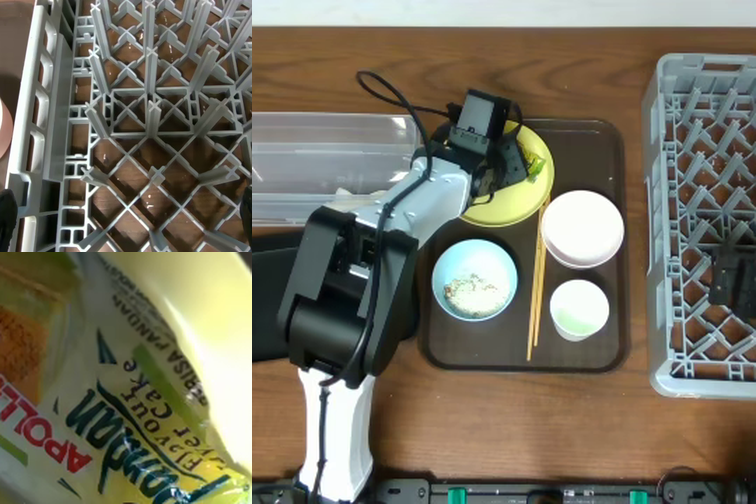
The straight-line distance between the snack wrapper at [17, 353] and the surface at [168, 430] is 3.8 centimeters.
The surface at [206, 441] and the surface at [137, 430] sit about 1.6 centimeters from each other.
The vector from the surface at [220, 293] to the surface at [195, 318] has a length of 0.8 centimeters.
